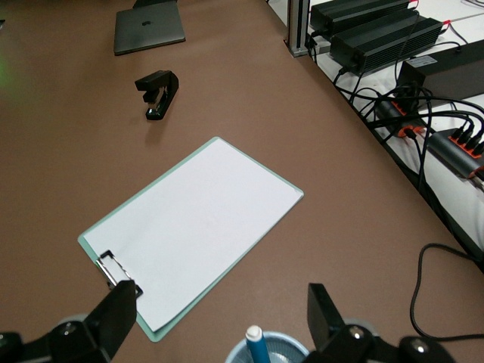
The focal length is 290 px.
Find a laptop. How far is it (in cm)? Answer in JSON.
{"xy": [148, 26], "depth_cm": 92.5}
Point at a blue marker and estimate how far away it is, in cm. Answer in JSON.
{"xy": [254, 336], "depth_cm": 25.4}
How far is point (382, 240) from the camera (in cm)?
42.3
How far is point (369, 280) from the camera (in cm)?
38.8
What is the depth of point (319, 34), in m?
0.810
